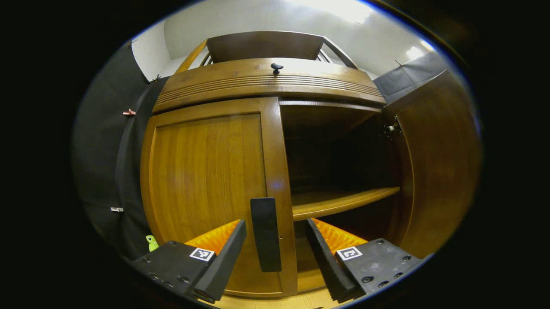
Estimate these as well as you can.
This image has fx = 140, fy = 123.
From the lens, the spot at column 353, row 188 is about thirty-eight centimetres away.
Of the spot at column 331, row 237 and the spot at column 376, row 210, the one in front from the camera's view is the spot at column 331, row 237.
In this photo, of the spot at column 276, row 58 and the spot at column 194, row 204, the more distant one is the spot at column 276, row 58.
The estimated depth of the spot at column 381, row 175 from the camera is twenty-nine centimetres.
